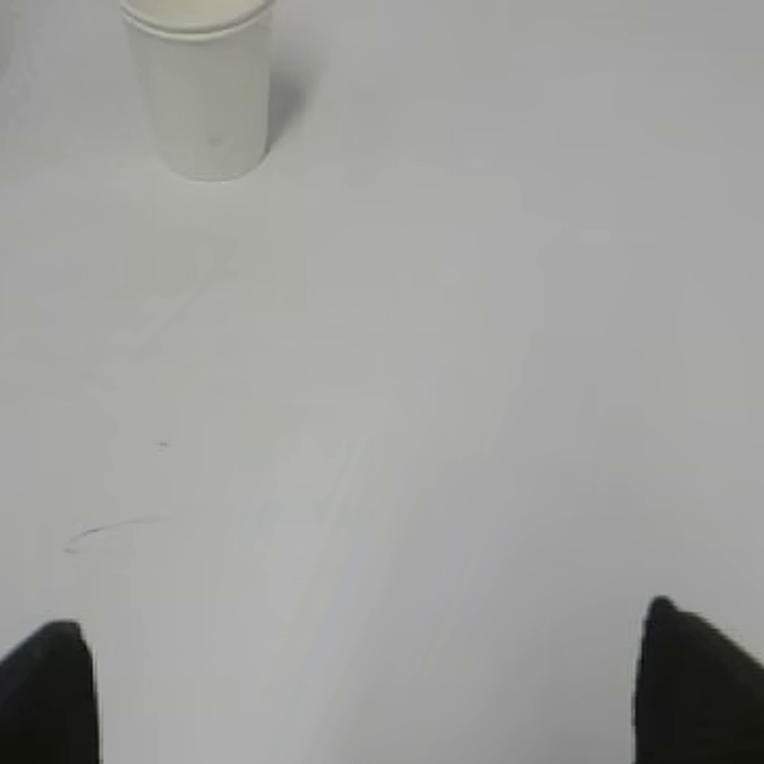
relative position of the cup located at (x=201, y=51) wrt fingertips in gripper coords
I need it in centimetres. Round it. left by 6, then up by 5, then forward by 38
